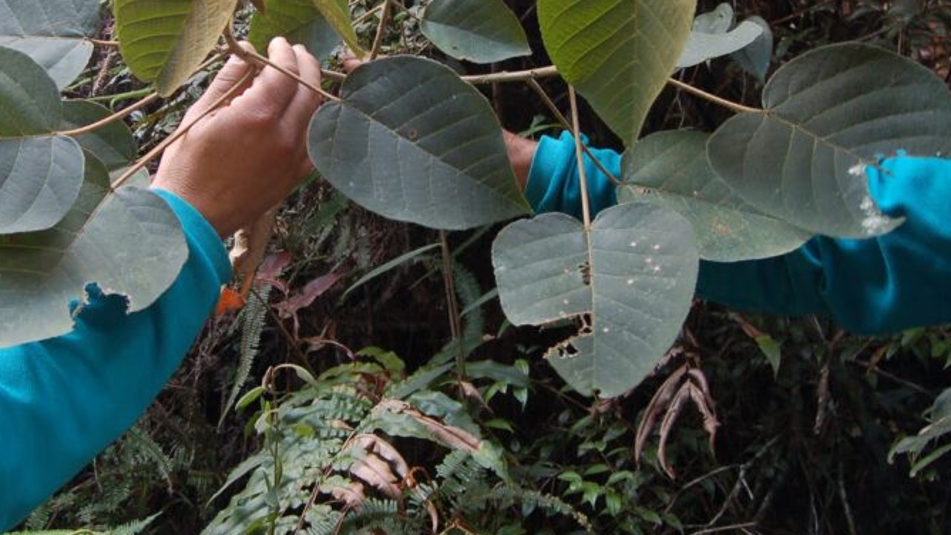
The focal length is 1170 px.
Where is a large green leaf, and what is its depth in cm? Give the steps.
Location: (836, 137)
Opposite edges: (728, 182), (947, 87)
Size in the image = √((947 - 728)² + (182 - 87)²) = 239 px
Actual size ≈ 13.5 cm
Depth = focal length · actual size / size in the image = 1170 · 13.5 / 239 = 66.1 cm
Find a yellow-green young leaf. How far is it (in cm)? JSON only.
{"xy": [617, 14], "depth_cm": 65.4}
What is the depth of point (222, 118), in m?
0.80
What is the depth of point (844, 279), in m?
0.95
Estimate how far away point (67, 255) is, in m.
0.68
